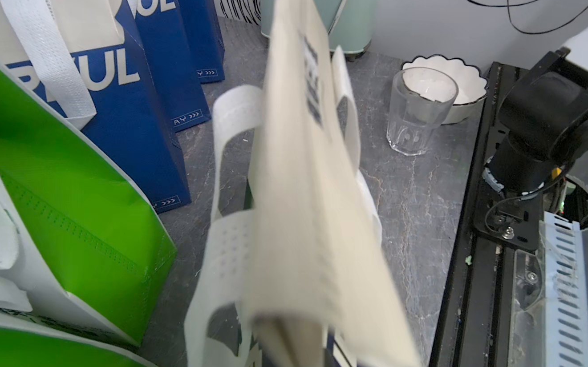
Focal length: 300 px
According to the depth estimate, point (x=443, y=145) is 44 cm from the camera.
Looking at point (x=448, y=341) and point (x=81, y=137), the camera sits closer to point (x=81, y=137).
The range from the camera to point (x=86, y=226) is 23 cm.
